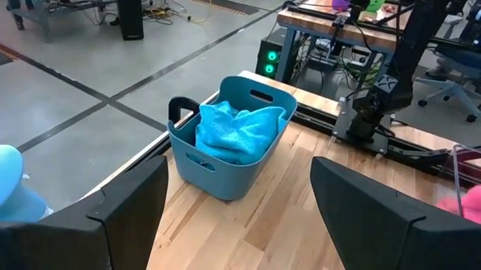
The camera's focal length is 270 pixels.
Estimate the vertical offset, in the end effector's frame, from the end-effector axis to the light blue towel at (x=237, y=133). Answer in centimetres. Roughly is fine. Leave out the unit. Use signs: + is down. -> 15
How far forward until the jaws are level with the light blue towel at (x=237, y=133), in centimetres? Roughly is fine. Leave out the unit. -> 41
